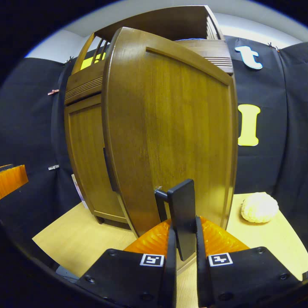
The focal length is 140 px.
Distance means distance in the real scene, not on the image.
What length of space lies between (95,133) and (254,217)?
713mm

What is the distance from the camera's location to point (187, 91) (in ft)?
0.529

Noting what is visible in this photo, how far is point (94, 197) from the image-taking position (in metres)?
0.495

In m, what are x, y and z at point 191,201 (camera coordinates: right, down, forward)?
(0.033, 0.051, 0.117)

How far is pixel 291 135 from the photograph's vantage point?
0.632m

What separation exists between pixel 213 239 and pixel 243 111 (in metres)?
0.980

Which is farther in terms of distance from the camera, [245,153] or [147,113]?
[245,153]

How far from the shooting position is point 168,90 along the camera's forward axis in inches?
5.44

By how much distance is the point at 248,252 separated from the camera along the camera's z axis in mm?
47

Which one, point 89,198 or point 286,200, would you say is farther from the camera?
point 286,200

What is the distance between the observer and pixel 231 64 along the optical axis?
23.4cm

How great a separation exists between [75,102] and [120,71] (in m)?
0.422

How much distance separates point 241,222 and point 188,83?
0.667 metres

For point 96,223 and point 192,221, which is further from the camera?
point 96,223

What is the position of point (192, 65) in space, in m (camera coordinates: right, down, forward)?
(0.046, -0.145, 0.154)

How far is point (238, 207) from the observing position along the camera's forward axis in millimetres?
586

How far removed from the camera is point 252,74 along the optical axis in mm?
653

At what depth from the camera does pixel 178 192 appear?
0.108m

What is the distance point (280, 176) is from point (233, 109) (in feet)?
3.464

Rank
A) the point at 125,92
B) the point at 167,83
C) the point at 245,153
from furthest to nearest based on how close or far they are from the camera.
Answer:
the point at 245,153
the point at 167,83
the point at 125,92

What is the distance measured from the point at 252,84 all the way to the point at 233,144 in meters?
0.840

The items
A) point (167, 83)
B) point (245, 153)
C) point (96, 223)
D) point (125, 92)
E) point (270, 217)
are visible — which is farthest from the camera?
point (245, 153)

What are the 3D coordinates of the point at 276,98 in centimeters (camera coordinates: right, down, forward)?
(90.3, -51.3, 64.9)
